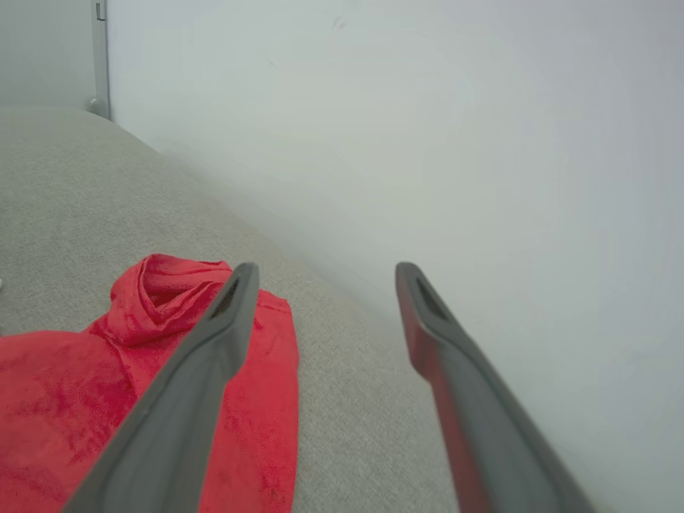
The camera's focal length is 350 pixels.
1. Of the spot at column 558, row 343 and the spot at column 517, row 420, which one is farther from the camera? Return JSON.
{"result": "spot at column 558, row 343"}
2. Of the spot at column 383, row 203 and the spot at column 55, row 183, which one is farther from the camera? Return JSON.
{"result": "spot at column 383, row 203"}
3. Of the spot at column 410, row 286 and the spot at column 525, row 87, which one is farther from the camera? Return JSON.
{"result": "spot at column 525, row 87"}
